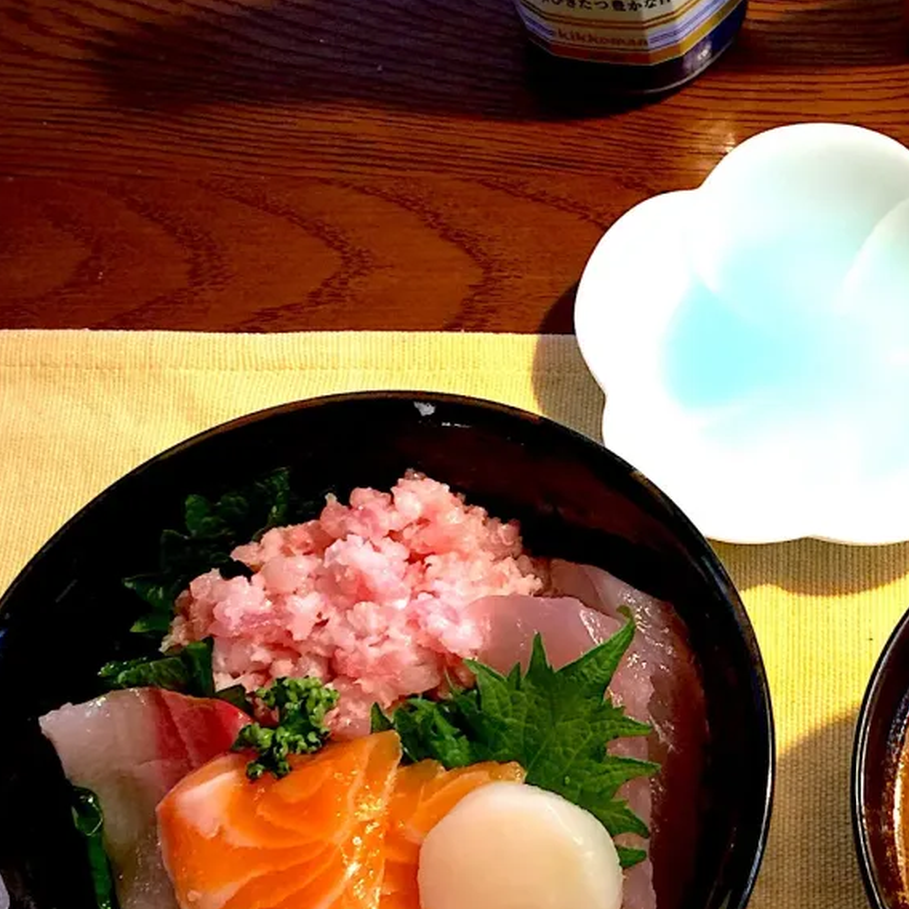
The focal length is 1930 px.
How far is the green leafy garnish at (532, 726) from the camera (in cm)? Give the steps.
Endpoints: (374, 730), (650, 730)
True size ≈ 5.2 cm
Apparent size = 650 - 374 = 276 px
Distance from the camera = focal length * true size / apparent size = 1930 * 5.2 / 276 = 36.4 cm
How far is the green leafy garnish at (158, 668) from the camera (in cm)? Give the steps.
Endpoints: (100, 675), (212, 668)
True size ≈ 2.2 cm
Apparent size = sqrt((212 - 100)^2 + (675 - 668)^2) = 112 px
Distance from the camera = focal length * true size / apparent size = 1930 * 2.2 / 112 = 37.9 cm
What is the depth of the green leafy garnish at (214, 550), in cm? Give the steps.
Endpoints: (131, 629), (291, 477)
True size ≈ 4.4 cm
Apparent size = sqrt((291 - 131)^2 + (629 - 477)^2) = 221 px
Distance from the camera = focal length * true size / apparent size = 1930 * 4.4 / 221 = 38.4 cm
